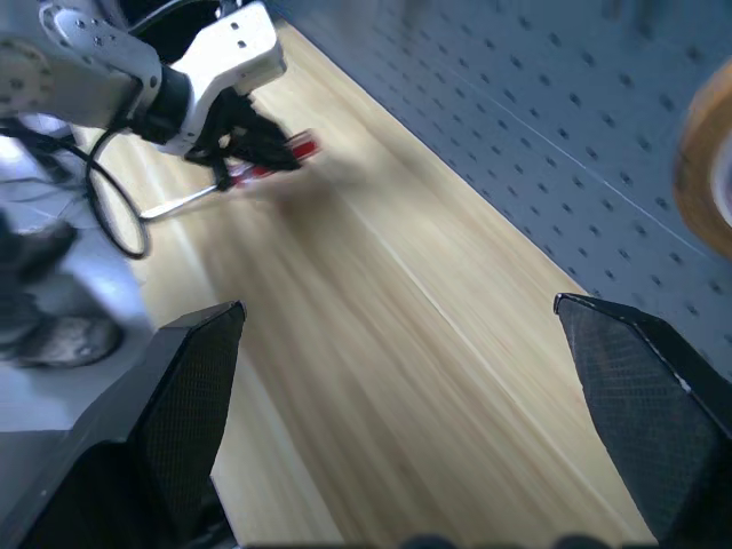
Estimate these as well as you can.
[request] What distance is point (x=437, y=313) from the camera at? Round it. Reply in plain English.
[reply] The depth of point (x=437, y=313) is 34 cm.
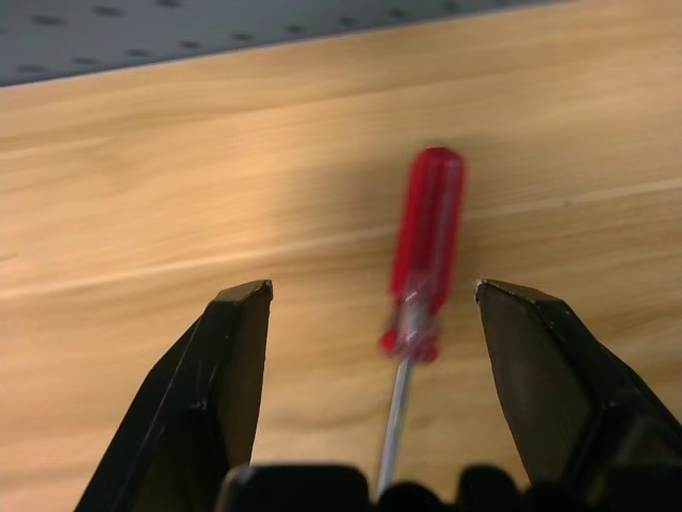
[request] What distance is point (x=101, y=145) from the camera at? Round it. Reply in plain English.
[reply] The depth of point (x=101, y=145) is 21 cm.
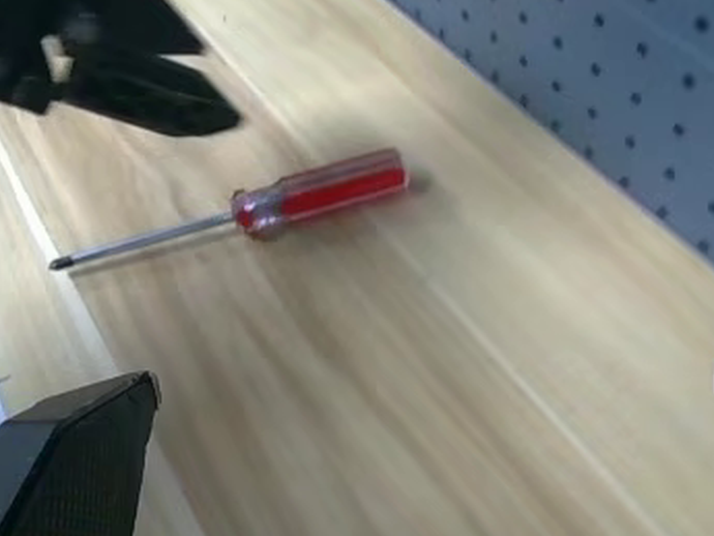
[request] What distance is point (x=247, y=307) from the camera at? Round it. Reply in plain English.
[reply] The depth of point (x=247, y=307) is 38 cm.
